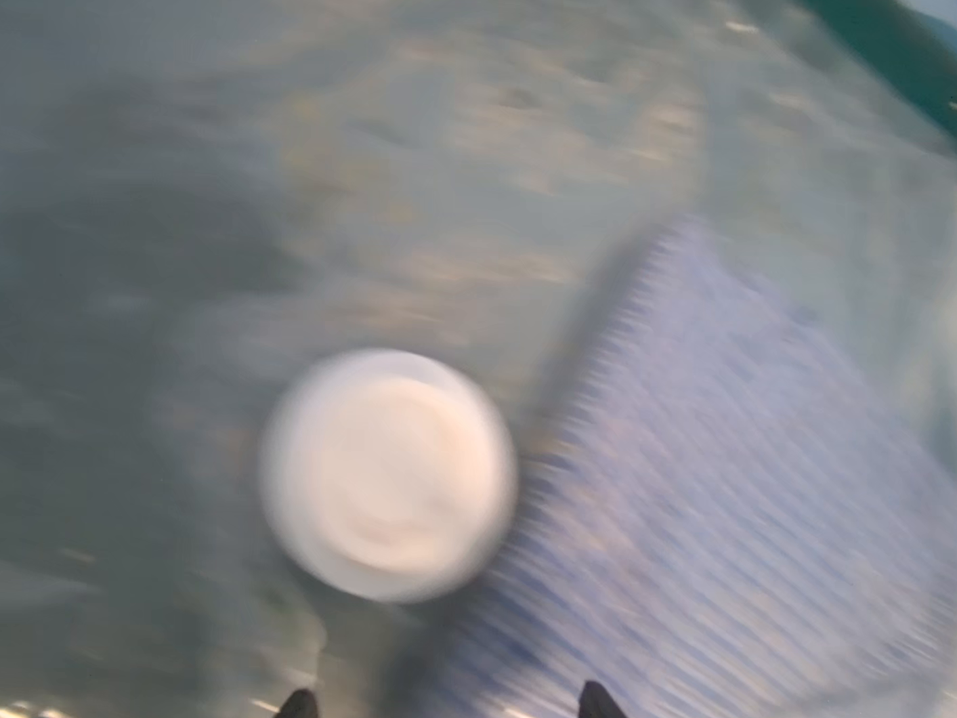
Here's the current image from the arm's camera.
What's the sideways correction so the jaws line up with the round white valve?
1.5 cm left
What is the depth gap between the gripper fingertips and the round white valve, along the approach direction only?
3.0 cm
